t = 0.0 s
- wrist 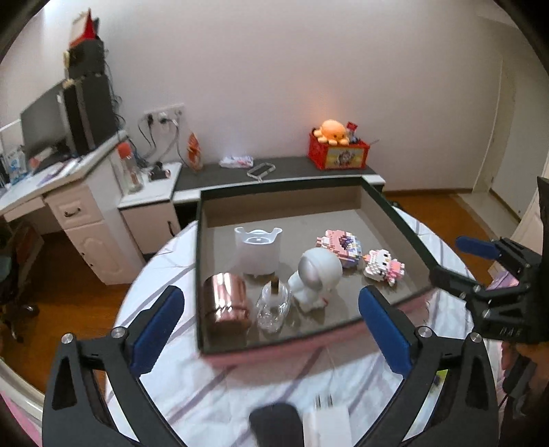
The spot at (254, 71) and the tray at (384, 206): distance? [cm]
approximately 104.3 centimeters

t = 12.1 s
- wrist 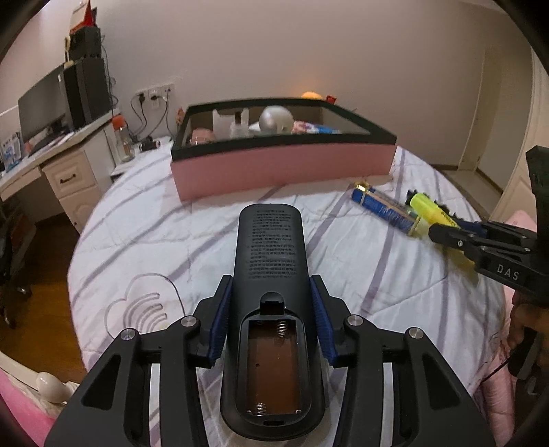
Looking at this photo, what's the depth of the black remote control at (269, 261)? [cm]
approximately 11.9 centimeters

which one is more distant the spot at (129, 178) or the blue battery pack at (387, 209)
the spot at (129, 178)

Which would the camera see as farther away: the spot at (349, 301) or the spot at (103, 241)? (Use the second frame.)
the spot at (103, 241)

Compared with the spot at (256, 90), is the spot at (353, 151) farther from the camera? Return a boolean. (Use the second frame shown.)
false

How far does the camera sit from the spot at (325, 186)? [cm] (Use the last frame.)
approximately 23.4 centimeters

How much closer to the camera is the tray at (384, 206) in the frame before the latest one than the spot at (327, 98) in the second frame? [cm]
94.4 centimeters

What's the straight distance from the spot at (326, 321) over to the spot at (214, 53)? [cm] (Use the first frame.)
approximately 121.0 centimeters

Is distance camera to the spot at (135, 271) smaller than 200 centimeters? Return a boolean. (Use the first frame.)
true

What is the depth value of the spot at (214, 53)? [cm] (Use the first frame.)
approximately 80.4 centimeters

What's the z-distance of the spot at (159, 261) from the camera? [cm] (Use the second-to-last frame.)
approximately 27.3 centimeters

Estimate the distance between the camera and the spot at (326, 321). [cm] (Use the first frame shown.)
approximately 21.2 centimeters

